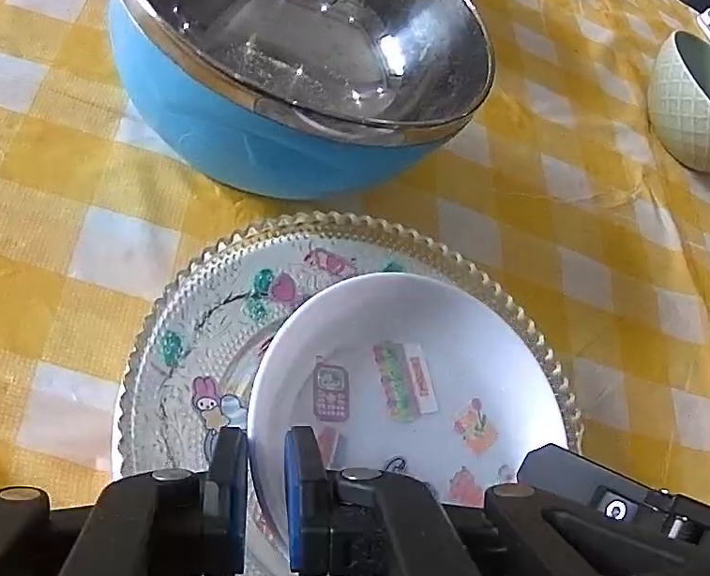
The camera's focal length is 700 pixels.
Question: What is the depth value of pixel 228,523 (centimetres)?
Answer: 9.9

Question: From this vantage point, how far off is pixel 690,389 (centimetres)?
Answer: 29.1

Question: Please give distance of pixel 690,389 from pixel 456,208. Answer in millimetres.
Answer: 138

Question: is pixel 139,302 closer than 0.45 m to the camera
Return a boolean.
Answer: true

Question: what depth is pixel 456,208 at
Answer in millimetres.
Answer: 276

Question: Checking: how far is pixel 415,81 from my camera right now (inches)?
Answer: 9.0

